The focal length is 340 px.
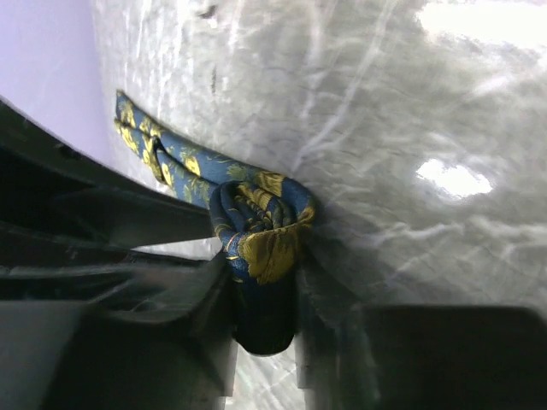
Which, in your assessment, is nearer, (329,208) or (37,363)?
(37,363)

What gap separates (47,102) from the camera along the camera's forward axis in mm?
612

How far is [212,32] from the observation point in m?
0.19

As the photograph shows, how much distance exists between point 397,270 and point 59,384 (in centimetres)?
9.8

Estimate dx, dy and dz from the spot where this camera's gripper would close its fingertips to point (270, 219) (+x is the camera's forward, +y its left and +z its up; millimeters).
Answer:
(-14, -2, 12)

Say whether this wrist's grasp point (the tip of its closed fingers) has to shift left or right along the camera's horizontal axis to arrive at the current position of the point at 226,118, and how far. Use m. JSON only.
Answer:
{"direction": "left", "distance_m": 0.025}

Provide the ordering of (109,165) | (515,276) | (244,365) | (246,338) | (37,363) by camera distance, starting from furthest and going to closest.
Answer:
(109,165) → (244,365) → (246,338) → (515,276) → (37,363)

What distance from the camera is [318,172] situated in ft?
0.44

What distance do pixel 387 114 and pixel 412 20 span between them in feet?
0.08

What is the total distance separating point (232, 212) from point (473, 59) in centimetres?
9.5

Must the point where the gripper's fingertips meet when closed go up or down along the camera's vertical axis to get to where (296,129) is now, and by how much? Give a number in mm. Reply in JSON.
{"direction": "up", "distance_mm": 49}

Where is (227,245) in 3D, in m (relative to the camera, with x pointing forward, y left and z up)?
(0.114, 0.018, -0.014)

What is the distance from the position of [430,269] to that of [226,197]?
87 millimetres

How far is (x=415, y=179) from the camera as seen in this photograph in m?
0.10

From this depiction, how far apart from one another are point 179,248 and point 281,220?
0.774 ft

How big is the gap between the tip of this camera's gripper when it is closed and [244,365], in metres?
0.14

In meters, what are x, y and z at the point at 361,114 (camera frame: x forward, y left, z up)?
(0.110, -0.027, 0.029)

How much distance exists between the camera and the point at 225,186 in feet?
0.53

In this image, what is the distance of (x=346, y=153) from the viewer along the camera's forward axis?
0.12 m

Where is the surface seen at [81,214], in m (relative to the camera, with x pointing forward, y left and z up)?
(0.162, 0.096, -0.006)

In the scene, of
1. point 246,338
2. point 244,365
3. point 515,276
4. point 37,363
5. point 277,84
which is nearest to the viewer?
point 37,363

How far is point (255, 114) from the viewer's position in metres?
0.17

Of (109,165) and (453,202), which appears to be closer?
(453,202)

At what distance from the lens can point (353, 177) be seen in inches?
4.67

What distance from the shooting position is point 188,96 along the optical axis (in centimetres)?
24.0

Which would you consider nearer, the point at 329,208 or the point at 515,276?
the point at 515,276

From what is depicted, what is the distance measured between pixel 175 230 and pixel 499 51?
0.15 meters
